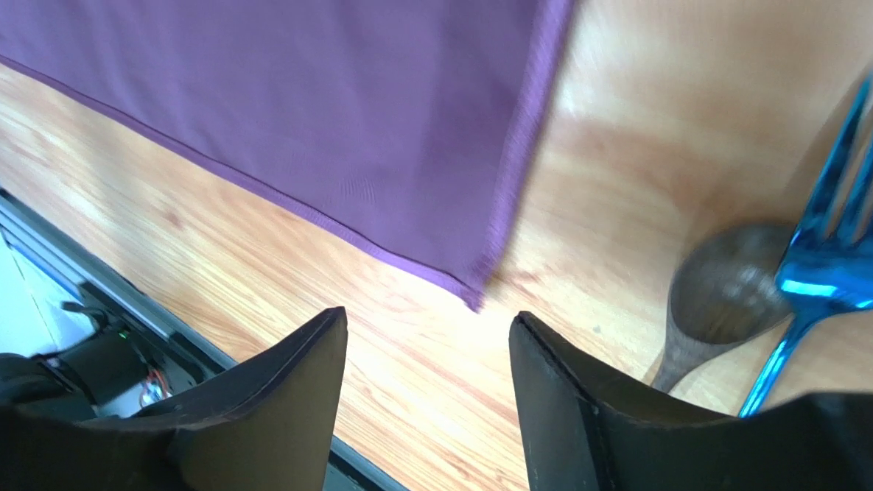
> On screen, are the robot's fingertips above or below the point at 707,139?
Below.
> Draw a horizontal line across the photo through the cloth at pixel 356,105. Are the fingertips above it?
No.
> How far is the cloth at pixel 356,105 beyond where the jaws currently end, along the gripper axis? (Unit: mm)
97 millimetres.
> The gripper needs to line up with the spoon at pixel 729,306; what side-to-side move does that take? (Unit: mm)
Right: 90 millimetres.
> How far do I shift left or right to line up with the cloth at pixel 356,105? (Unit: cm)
Left: 3.0 centimetres.
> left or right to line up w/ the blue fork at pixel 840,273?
Right.
